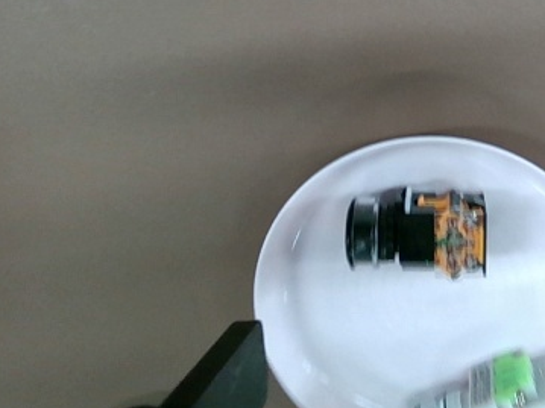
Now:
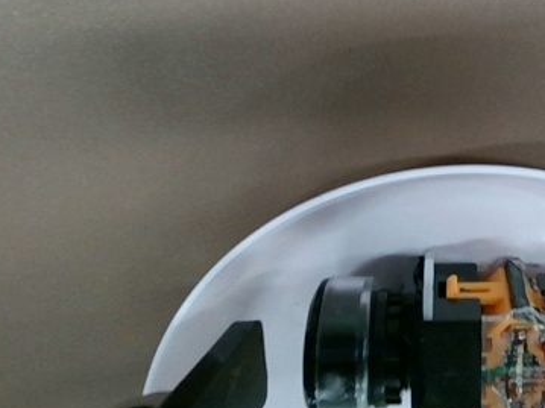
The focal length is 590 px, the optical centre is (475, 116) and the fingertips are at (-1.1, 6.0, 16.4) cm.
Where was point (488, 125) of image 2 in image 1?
[442, 115]
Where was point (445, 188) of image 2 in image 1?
[419, 150]
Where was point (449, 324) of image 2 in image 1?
[418, 215]
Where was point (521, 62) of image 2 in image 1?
[459, 83]
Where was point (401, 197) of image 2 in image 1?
[395, 155]
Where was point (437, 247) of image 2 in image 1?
[415, 183]
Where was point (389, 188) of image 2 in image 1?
[387, 149]
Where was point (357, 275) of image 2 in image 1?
[371, 196]
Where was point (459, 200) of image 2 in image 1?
[426, 157]
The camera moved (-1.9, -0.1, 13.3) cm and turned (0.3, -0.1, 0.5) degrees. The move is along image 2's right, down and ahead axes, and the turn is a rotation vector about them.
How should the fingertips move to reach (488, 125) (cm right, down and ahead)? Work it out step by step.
Same point in image 1: (442, 115)
Lens distortion: small
Corrected for the turn = (442, 115) rotated by (-0.3, 0.1, -0.5) degrees = (443, 118)
Disparity in x = 443 − 488 = -45 px
Pixels from centre = 443 − 475 = -32 px
Depth = (focal length × move right − pixels from centre × move ahead) / disparity = (590 × (-1.9) − (-32) × 13.3) / (-45) = (-1121 − (-425.6)) / (-45) = -695.4 / (-45) = 15.5 cm
Right of the camera = (x − centre x) × depth / focal length = (488 − 475) × 15.5 / 590 = 0.3 cm
Down from the camera = (y − centre y) × depth / focal length = (125 − 116) × 15.5 / 590 = 0.2 cm
Offset = (right, down, depth) − fingertips = (0.3, 0.2, 15.5) − (-1.1, 6.0, 16.4) = (1.4, -5.8, -0.9) cm
Is that point where the fingertips would close? no
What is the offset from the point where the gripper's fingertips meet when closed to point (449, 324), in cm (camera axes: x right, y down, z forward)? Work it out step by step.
Same point in image 1: (418, 215)
Lens distortion: small
Corrected for the turn = (418, 215) rotated by (-0.3, 0.1, -0.5) degrees = (420, 219)
Disparity in y = 219 − 324 = -105 px
Pixels from centre = 219 − 116 = 103 px
Depth = (focal length × move down − pixels from centre × move ahead) / disparity = (590 × (-0.1) − 103 × 13.3) / (-105) = (-59 − 1369.9) / (-105) = -1428.9 / (-105) = 13.6 cm
Right of the camera = (x − centre x) × depth / focal length = (449 − 475) × 13.6 / 590 = -0.6 cm
Down from the camera = (y − centre y) × depth / focal length = (324 − 116) × 13.6 / 590 = 4.8 cm
Offset = (right, down, depth) − fingertips = (-0.6, 4.8, 13.6) − (-1.1, 6.0, 16.4) = (0.5, -1.2, -2.8) cm
Is that point where the fingertips would close? maybe
